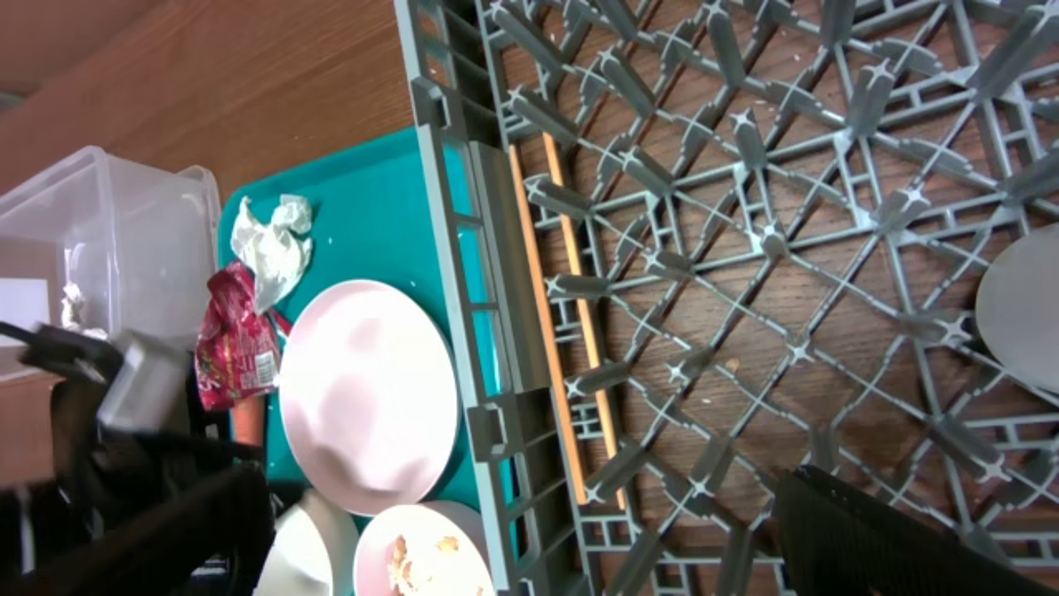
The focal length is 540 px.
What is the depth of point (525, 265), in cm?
35.4
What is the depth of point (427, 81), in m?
0.311
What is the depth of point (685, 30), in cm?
31.8
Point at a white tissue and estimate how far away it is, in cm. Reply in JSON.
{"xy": [273, 254], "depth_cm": 46.4}
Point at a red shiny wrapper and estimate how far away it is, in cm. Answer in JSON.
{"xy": [237, 350], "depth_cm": 49.5}
